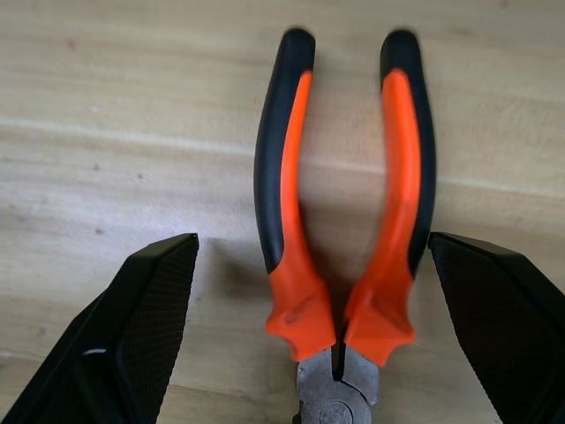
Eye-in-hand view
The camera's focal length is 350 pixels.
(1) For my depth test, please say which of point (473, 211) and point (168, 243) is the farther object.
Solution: point (473, 211)
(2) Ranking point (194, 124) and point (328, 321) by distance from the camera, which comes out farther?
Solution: point (194, 124)
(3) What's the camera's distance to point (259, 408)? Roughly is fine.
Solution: 4 in
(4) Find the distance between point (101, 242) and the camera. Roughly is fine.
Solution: 5 in
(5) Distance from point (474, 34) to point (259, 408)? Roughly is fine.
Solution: 6 in
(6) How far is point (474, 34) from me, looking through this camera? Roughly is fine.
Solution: 5 in
